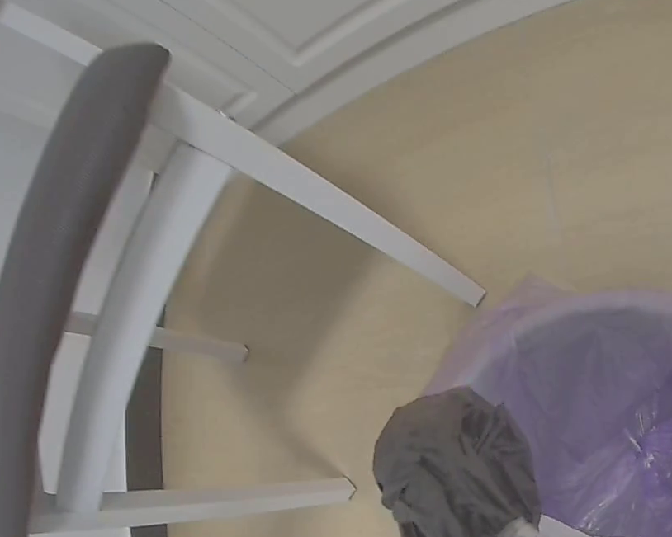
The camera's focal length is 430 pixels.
Input: Does the point at (390,179) sit beyond the 1 m mark from the camera?
a: No
b: Yes
Output: a
Input: In this picture, how far from the camera is the point at (380,330)?
a: 0.63 m
b: 0.16 m
c: 1.23 m
d: 0.32 m
Output: a
Input: Range to the point at (638,245)?
a: 0.88 m
b: 0.41 m
Output: b
Input: What's the as-the-crow-flies distance from the point at (390,179) to the point at (583,415)?
a: 0.34 m
b: 0.55 m
Output: b
Input: how about the point at (345,119), is it farther than 0.4 m from the camera
a: No
b: Yes
Output: b
Input: What's the distance from my viewpoint to the point at (485,374)?
a: 0.12 m
b: 0.24 m
c: 0.03 m
d: 0.06 m
Output: b
Input: Which one's further back, the point at (120,308) or the point at (583,415)?
a: the point at (120,308)
b: the point at (583,415)
Output: a
